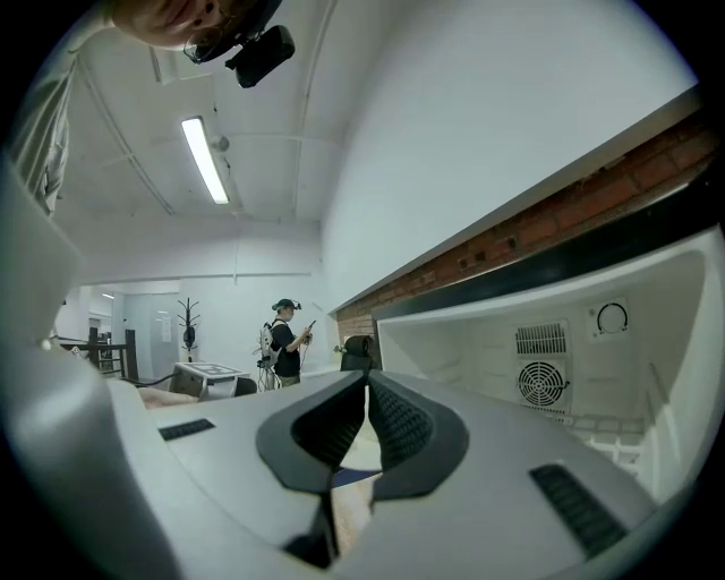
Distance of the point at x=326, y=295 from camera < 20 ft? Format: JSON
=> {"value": true}
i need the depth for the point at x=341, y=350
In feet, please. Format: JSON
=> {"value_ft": 7.7}
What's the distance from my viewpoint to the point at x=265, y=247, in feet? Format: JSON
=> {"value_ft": 8.5}
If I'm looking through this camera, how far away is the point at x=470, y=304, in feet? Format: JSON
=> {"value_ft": 0.4}
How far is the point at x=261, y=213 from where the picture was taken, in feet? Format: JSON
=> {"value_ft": 8.6}
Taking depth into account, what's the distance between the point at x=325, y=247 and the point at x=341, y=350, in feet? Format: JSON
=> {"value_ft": 5.0}
